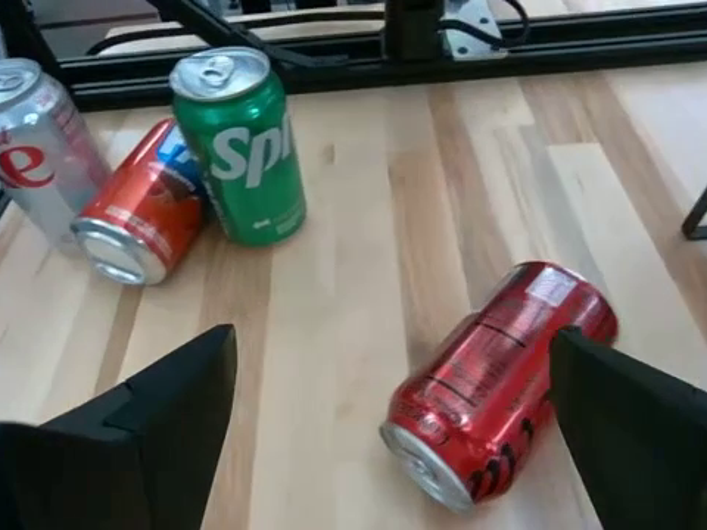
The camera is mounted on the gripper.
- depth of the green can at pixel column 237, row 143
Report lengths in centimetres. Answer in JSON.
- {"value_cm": 26.7}
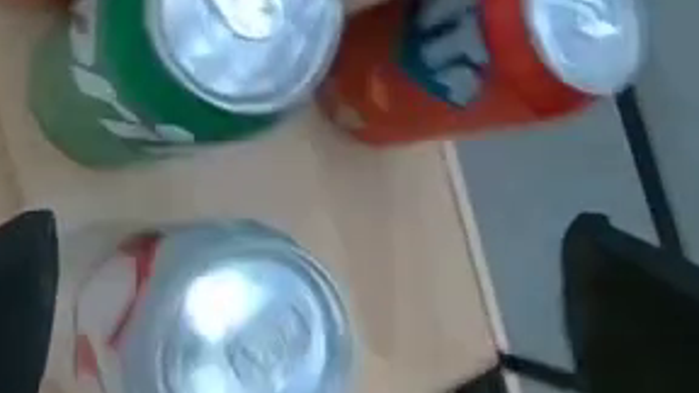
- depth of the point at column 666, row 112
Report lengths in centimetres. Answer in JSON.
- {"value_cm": 193.7}
